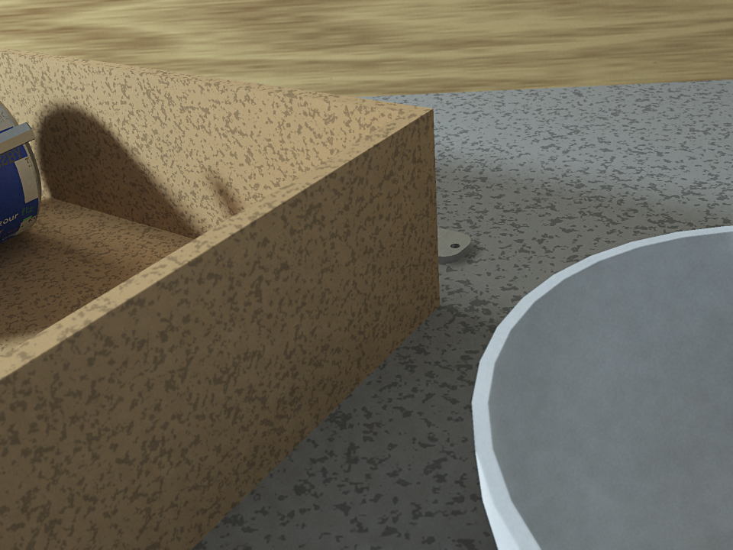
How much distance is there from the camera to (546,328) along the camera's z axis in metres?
0.186

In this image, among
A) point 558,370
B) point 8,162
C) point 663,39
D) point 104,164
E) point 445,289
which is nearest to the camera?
point 558,370

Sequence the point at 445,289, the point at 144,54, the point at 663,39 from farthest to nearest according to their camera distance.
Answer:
the point at 144,54
the point at 663,39
the point at 445,289

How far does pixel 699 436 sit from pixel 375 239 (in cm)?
10.5

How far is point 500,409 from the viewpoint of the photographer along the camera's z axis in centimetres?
16.7

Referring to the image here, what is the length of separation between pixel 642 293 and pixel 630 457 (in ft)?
0.136

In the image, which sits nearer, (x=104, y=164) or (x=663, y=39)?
(x=104, y=164)

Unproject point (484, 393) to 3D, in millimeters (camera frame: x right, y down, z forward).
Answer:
(23, 23, 153)

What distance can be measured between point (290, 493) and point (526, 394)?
0.247ft

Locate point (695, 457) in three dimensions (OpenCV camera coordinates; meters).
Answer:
(0.084, 0.047, 0.203)

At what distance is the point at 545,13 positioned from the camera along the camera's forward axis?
0.695 meters

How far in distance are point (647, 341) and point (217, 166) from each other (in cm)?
18.2

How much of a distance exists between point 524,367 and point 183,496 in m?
0.089

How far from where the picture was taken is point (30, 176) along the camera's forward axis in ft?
1.086

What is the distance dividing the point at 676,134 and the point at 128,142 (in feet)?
0.904

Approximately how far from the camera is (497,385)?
164 millimetres

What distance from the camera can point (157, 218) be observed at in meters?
0.355

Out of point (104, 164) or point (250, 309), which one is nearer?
point (250, 309)

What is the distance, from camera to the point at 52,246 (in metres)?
0.351

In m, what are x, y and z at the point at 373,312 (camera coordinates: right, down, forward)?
(0.002, 0.012, 0.253)

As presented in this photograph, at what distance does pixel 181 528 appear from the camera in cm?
19.8

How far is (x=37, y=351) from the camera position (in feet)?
0.498
